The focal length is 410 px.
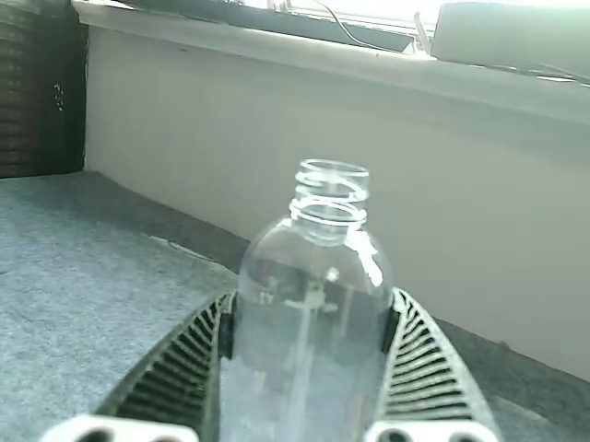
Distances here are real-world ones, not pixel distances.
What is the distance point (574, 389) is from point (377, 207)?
0.872 ft

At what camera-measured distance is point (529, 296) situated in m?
0.43

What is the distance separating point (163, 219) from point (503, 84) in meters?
0.46

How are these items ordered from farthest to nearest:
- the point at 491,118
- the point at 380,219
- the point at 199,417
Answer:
the point at 380,219, the point at 491,118, the point at 199,417

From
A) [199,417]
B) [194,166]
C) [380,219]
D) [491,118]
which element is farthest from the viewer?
[194,166]

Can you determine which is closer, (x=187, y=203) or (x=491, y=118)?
(x=491, y=118)

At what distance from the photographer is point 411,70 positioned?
410 mm

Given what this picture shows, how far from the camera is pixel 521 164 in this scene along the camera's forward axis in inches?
16.08

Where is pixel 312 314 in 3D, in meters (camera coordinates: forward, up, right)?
(0.115, -0.026, 0.002)

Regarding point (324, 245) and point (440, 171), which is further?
point (440, 171)

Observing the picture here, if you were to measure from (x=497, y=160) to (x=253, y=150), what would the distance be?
30.2 cm

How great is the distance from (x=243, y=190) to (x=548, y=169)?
36.9 centimetres

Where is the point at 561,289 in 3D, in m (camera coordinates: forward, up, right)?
(0.412, -0.068, 0.253)

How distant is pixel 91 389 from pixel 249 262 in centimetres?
23.7

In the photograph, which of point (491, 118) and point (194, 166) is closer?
point (491, 118)

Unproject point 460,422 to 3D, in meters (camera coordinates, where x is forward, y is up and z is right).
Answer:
(0.079, -0.038, 0.029)

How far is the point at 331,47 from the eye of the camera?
455 millimetres

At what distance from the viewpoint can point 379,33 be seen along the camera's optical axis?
442 millimetres

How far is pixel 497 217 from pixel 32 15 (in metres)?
0.68

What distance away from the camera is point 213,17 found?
1.713ft

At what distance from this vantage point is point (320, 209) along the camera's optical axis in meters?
0.12

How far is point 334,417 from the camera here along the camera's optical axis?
123 millimetres

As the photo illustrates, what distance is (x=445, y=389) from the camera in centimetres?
8.9
